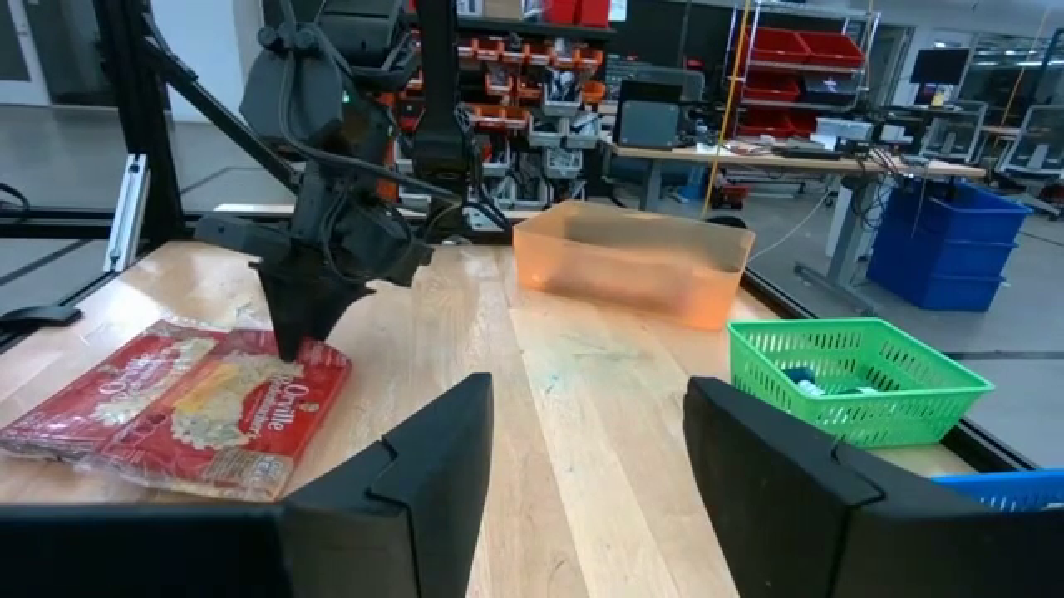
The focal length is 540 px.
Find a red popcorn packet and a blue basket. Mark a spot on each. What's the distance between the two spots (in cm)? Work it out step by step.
Red popcorn packet: at (75, 421), depth ≈ 34.1 cm
Blue basket: at (966, 215), depth ≈ 255.6 cm
Difference across the image ≈ 242.0 cm
Depth difference = 255.6 - 34.1 = 221.5 cm
Straight-line distance = √(difference across the image² + depth difference²) = √(242.0² + 221.5²) = 328.1 cm
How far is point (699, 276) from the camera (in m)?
0.541
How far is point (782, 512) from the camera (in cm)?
7.1
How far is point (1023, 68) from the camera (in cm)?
396.1
